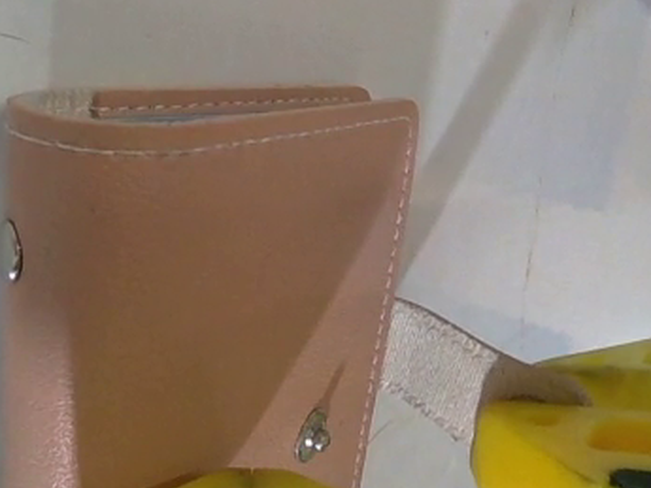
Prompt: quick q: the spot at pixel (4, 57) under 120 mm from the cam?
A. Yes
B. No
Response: A. Yes

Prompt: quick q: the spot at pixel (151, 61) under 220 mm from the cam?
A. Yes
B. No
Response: A. Yes

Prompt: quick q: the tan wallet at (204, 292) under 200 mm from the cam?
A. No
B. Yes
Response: B. Yes

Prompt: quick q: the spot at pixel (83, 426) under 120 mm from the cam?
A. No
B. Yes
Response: B. Yes

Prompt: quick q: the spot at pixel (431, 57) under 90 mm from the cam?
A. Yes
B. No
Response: B. No

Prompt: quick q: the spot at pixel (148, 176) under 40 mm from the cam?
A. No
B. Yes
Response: A. No

